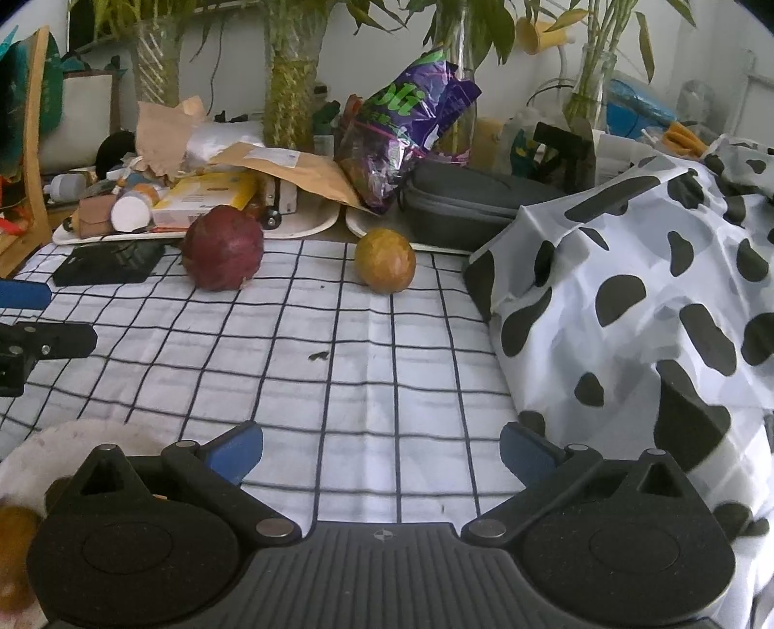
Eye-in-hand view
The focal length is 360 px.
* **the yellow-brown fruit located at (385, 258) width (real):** 58 millimetres
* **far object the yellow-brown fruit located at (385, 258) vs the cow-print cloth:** the yellow-brown fruit
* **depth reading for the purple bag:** 360 millimetres
